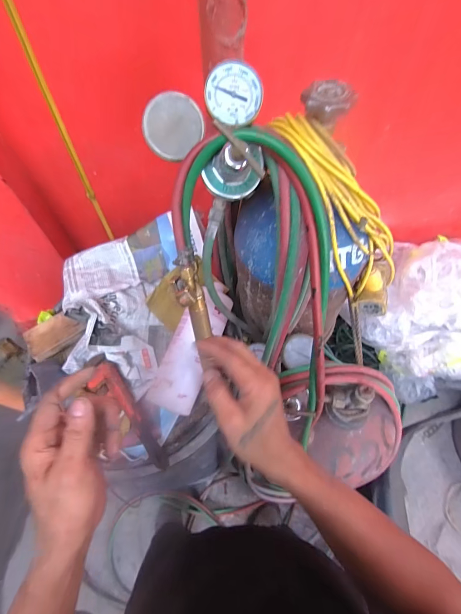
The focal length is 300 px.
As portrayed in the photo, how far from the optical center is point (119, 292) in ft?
1.900

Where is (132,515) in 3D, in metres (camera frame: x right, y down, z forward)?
(-0.388, 0.823, 1.201)

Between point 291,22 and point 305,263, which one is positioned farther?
point 291,22

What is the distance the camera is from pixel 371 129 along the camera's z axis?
80.8 centimetres

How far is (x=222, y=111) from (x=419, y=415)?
5.096 ft

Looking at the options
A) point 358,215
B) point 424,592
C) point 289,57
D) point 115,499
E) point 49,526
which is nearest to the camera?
point 49,526

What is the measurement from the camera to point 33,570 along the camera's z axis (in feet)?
0.820

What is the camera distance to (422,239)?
4.359ft

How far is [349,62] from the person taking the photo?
65.0 centimetres

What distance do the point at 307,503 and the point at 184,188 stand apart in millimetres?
361

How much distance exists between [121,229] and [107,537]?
45.78 inches

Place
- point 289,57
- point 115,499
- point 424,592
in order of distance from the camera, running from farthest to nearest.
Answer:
1. point 115,499
2. point 289,57
3. point 424,592

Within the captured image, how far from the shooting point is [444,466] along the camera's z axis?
4.179 ft

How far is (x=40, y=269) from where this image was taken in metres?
0.695

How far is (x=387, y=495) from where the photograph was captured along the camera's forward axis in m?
0.953

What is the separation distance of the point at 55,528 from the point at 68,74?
66.5 centimetres

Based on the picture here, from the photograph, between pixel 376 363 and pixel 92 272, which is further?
pixel 376 363

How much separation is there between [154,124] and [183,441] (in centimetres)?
47.1

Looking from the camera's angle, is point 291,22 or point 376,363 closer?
point 291,22

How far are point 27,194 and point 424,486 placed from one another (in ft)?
5.553

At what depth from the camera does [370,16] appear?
0.605 meters

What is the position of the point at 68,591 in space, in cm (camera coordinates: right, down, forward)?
(-14.5, 25.4, 27.1)

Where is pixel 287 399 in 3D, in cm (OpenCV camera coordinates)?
(9.1, 14.8, 48.5)
